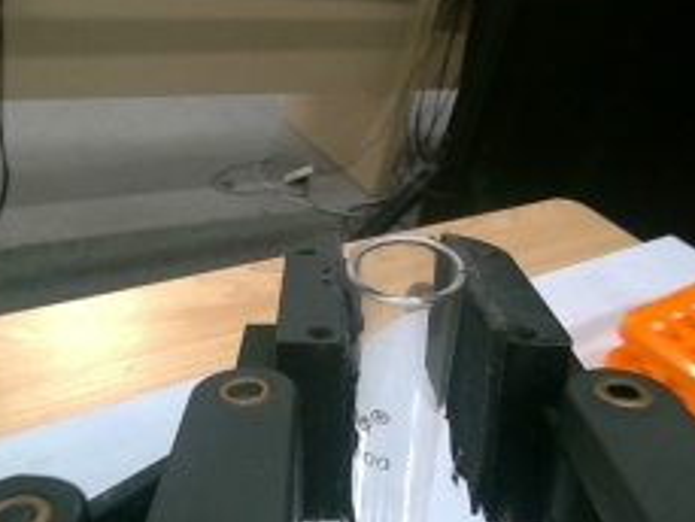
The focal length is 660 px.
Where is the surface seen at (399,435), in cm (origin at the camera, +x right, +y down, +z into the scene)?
(0.7, 2.5, 9.4)

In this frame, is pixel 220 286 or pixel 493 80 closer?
pixel 220 286

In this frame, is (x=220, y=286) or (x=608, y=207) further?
(x=608, y=207)

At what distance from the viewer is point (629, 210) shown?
1295 mm

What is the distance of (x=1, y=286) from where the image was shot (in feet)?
4.413

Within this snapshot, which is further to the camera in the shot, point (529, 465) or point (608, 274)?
point (608, 274)

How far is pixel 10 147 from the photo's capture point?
71.88 inches

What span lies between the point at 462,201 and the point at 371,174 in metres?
0.490

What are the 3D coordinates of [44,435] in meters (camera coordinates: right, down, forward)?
(-0.129, 0.074, 0.273)

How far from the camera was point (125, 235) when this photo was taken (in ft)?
5.200

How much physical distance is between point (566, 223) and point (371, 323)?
1.766 feet

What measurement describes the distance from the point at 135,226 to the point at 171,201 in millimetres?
154

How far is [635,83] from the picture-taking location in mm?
1243

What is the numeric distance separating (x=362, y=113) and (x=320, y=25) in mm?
394

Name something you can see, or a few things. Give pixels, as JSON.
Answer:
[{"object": "clear glass tube", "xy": [399, 420]}]

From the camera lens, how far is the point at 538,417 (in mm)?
82

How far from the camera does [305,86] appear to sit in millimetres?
1697

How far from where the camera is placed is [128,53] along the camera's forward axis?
4.608 feet
